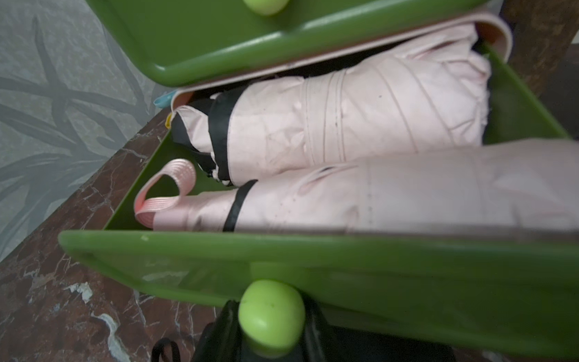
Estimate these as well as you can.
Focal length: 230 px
1. i need the depth for point (418, 151)
Answer in mm. Reply in plain English.
Close to 100 mm.
2. I need to know: is point (270, 246) nearer the camera than point (519, 101) is? Return a boolean.
True
3. I want to know how far point (519, 101) is from point (270, 246). Answer in mm. Reply in plain English.
I'd say 111 mm.
4. How far does point (280, 66) lie from the point of view of this shot, in mm? Reply in plain English.
Around 128 mm.
5. How far is point (280, 66) from point (60, 223), in mm? Reply in plain English.
My estimate is 449 mm.
6. Could you tell me how far apart point (418, 151) and point (482, 115) really are, in mm? Reply in plain English.
About 27 mm, straight-line.
7. So which is further, point (482, 115) or point (328, 345)? Reply in plain English.
My answer is point (482, 115).
8. Depth estimate for point (60, 223), please. Answer in mm. Reply in plain English.
Estimated at 350 mm.
